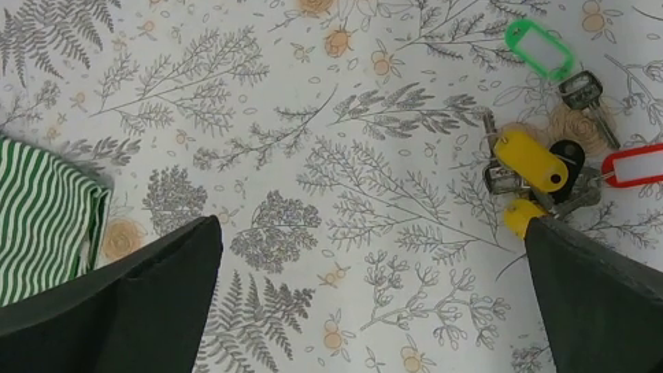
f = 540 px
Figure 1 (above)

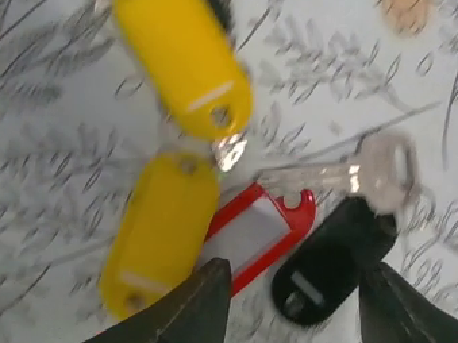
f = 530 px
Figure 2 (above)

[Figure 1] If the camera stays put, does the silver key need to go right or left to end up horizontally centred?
left
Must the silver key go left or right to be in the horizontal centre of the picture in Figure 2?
left
